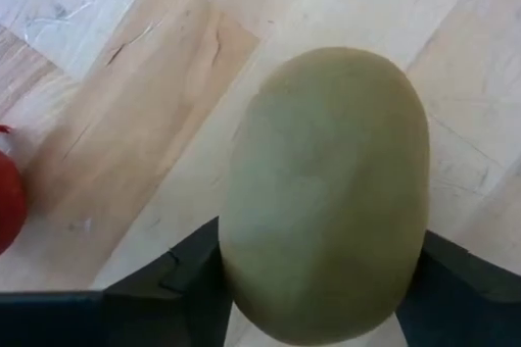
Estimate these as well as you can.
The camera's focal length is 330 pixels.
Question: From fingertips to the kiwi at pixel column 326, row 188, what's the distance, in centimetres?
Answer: ~4.7 centimetres.

